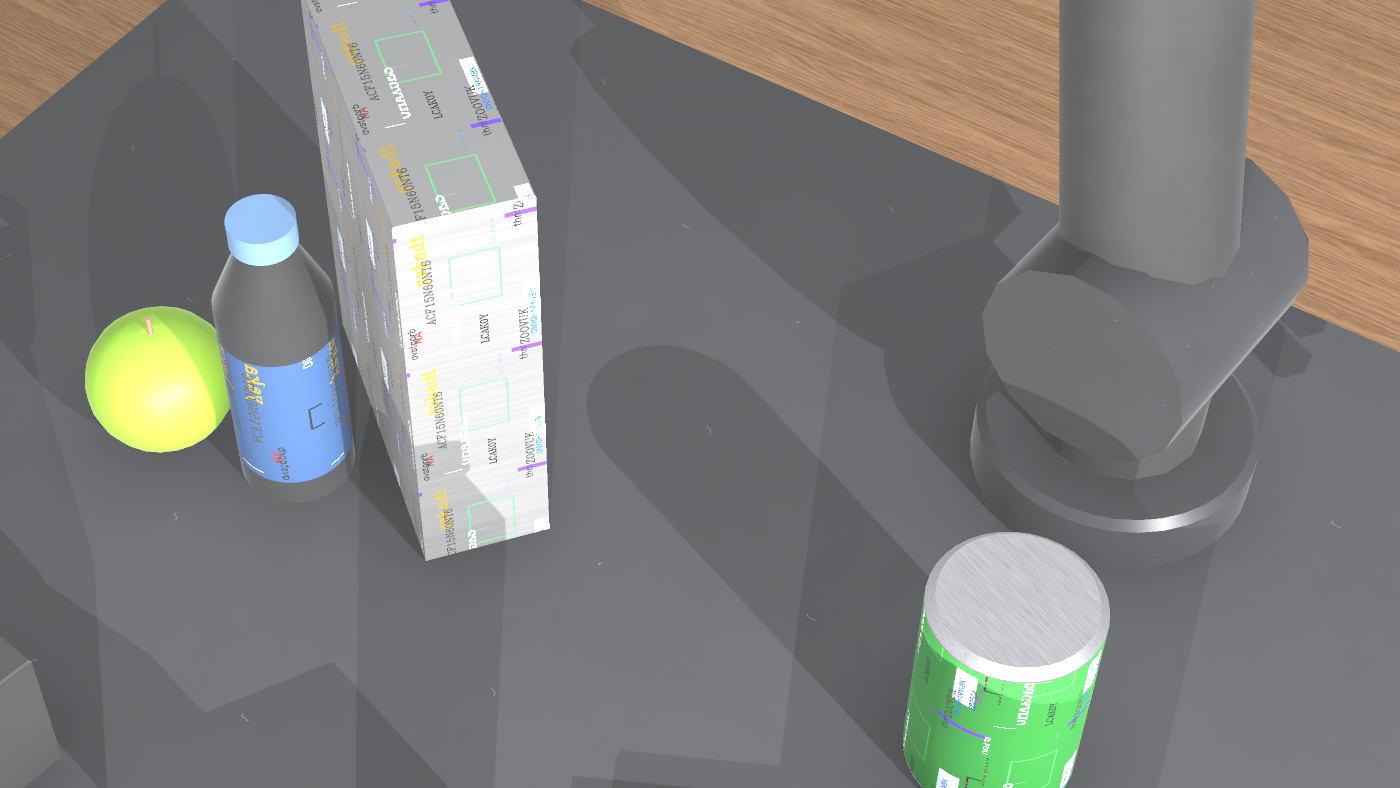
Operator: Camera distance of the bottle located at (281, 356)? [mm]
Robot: approx. 1063 mm
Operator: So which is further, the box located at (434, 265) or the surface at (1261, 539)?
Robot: the surface at (1261, 539)
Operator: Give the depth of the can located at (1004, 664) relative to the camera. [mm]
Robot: approx. 954 mm
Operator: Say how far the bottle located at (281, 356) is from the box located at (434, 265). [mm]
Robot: approx. 118 mm
